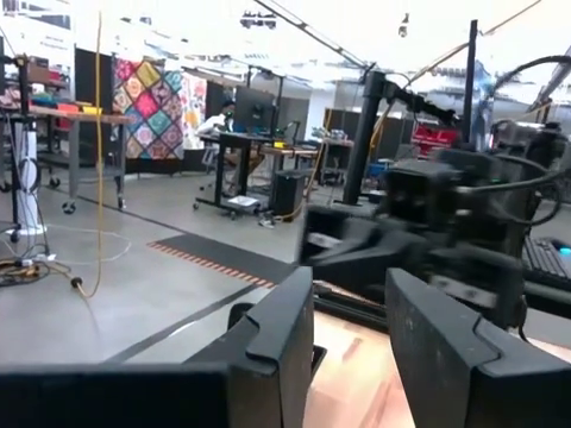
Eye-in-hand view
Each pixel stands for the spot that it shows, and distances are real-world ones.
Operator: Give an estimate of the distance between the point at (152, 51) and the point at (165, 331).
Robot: around 5.346m
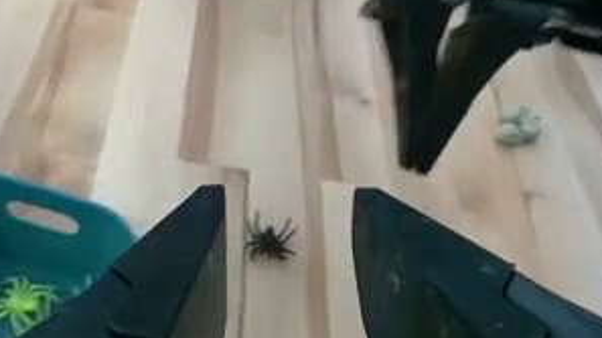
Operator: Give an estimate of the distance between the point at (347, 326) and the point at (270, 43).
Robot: around 0.215m
